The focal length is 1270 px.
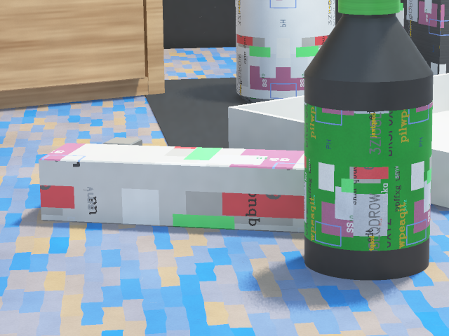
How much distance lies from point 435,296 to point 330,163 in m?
0.08

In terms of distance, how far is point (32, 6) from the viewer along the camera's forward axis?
1075 millimetres

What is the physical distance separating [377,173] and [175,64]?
766 millimetres

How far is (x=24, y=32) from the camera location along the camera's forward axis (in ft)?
3.53

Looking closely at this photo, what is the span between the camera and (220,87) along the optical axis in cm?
118.9

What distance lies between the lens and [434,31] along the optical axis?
107.8 centimetres

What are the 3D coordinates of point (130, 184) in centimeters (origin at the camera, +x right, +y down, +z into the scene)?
(-5.3, 0.9, 71.8)

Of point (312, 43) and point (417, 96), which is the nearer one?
point (417, 96)

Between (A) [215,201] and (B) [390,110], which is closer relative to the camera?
(B) [390,110]

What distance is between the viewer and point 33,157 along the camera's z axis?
2.968ft

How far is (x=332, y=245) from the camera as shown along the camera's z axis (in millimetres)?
621

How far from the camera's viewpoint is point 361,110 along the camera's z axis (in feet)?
1.97

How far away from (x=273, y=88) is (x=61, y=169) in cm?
38.6

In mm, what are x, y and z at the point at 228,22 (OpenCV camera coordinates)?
(5, -173, 1502)

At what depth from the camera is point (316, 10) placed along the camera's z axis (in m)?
1.07

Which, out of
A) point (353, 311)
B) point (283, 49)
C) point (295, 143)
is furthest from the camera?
point (283, 49)

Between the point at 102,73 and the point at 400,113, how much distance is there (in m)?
0.55
